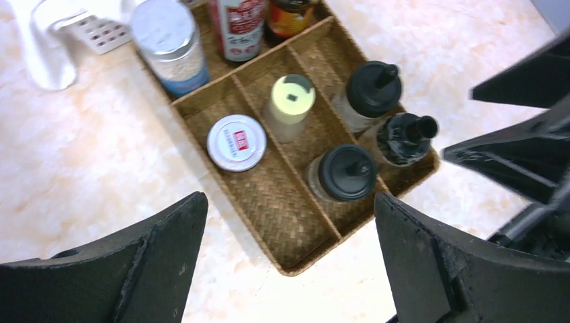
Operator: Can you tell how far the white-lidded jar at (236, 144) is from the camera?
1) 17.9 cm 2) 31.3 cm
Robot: 2
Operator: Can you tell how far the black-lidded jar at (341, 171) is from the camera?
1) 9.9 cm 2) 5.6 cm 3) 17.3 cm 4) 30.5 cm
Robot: 4
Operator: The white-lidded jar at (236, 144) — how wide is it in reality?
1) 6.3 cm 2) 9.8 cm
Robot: 1
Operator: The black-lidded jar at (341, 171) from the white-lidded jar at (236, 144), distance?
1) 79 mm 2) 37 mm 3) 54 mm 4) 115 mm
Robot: 4
